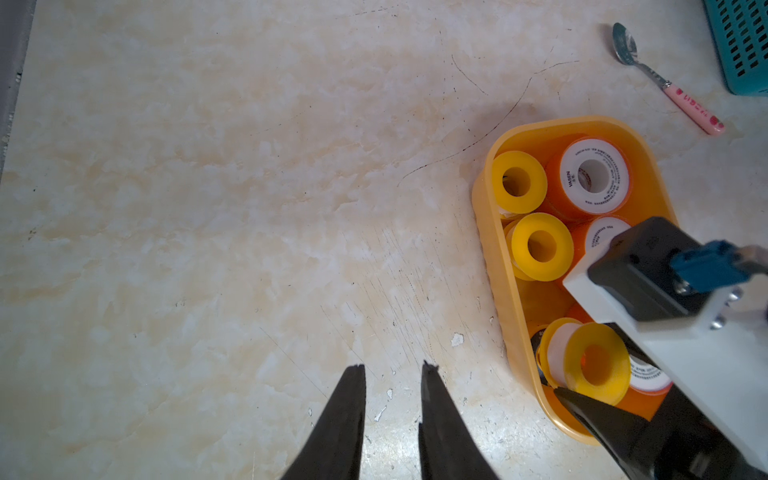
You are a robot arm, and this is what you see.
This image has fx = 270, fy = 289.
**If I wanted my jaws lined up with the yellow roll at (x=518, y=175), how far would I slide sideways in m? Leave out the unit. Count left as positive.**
-0.128

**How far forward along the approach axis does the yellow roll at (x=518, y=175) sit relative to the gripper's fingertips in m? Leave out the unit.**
0.192

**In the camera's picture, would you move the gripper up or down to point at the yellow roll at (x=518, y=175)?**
up

